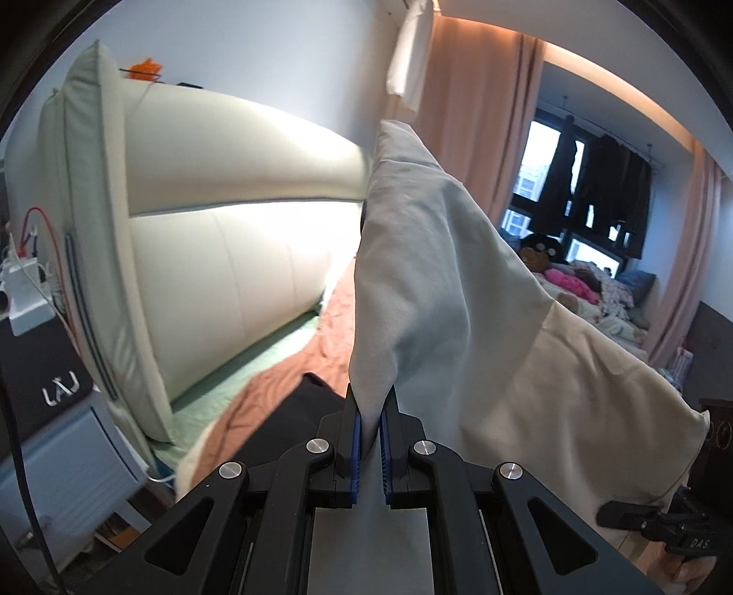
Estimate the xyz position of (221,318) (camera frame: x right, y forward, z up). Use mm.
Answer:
(-302, 534, -2)

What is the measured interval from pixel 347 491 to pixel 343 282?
36.46 inches

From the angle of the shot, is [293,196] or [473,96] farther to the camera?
[473,96]

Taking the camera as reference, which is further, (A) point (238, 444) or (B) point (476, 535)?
(A) point (238, 444)

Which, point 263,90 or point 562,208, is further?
point 562,208

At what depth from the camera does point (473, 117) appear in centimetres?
120.0

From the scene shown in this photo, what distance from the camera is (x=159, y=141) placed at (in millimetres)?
294

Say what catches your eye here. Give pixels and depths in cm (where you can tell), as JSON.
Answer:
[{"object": "large light grey garment", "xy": [425, 283]}, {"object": "bedside table", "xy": [58, 439]}, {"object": "cream padded headboard", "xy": [238, 220], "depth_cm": 54.8}]

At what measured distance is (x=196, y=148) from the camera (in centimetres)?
36.8

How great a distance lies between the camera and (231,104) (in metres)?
0.401

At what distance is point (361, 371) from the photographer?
10.2cm

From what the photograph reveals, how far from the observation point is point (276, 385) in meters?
0.581

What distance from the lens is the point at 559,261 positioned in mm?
1917

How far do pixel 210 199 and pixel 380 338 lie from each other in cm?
54.5

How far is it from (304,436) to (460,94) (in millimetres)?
1757

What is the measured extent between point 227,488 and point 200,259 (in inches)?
20.37

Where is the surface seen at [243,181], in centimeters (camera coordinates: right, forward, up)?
(-26.9, 52.1, 29.8)

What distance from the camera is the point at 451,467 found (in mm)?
66
